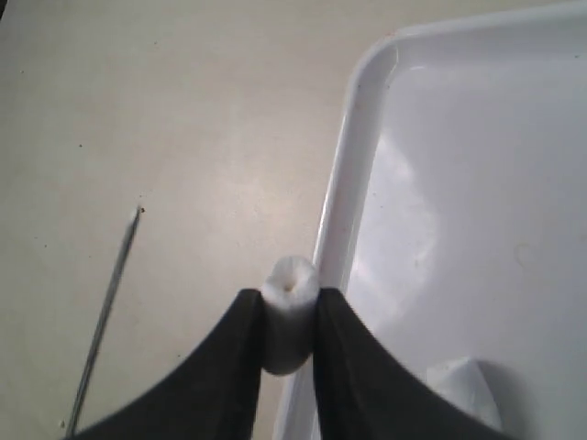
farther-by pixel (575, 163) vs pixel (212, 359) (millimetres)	97
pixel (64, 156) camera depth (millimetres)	475
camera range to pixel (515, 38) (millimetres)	198
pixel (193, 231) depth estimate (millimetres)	316
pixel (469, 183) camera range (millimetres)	201
